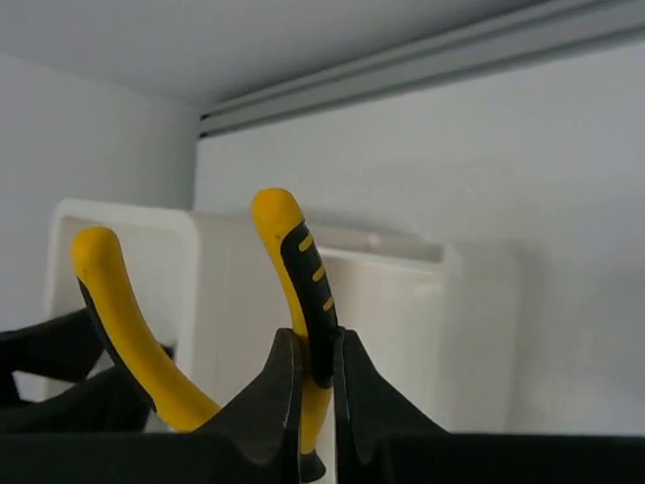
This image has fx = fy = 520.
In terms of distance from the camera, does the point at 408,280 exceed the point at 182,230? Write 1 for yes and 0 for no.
1
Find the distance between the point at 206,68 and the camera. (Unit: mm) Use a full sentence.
In this image, the depth of the point at 206,68 is roughly 688 millimetres.
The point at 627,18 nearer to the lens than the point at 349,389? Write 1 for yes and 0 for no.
0
